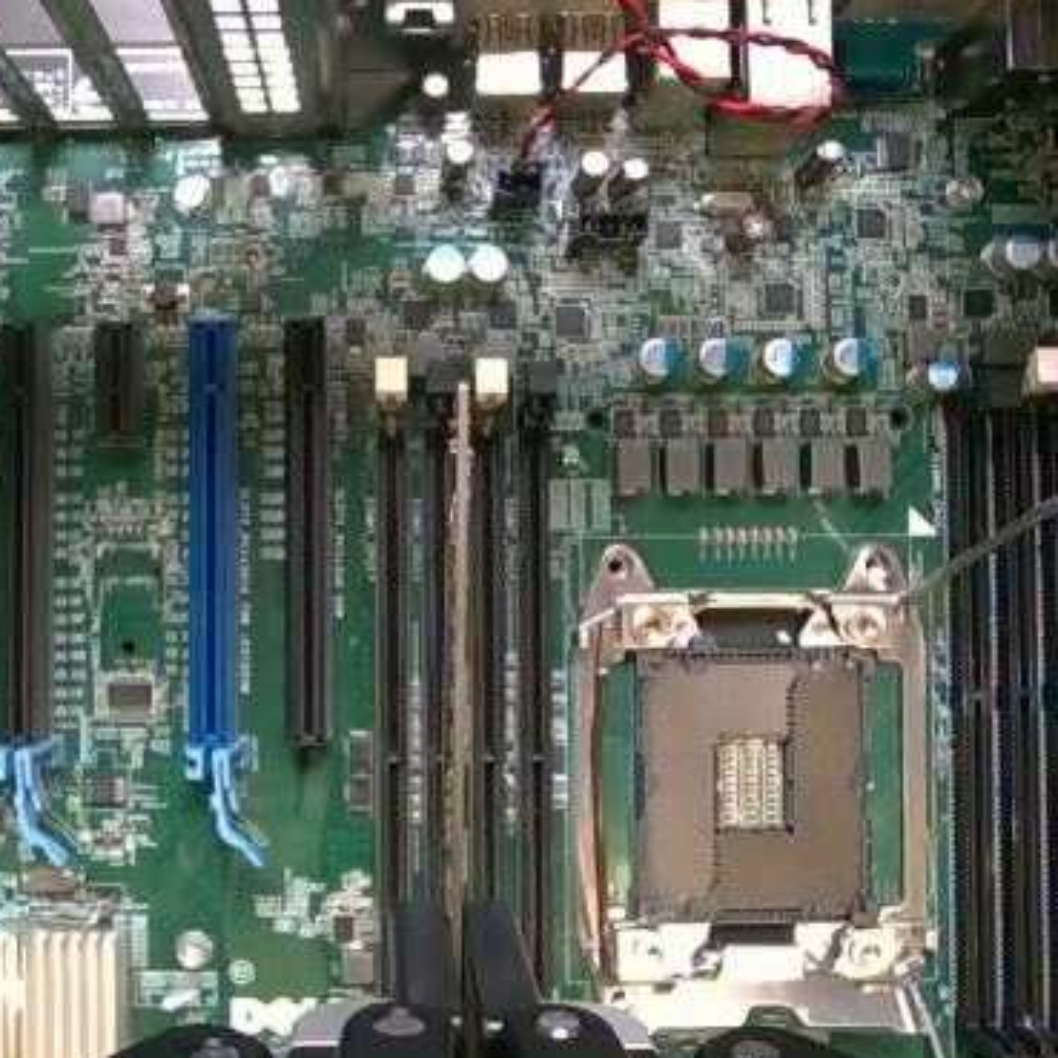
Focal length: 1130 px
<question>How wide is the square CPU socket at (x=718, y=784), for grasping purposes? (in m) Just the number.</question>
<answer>0.049</answer>
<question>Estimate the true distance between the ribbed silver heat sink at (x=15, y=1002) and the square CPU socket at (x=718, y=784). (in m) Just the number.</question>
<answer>0.158</answer>
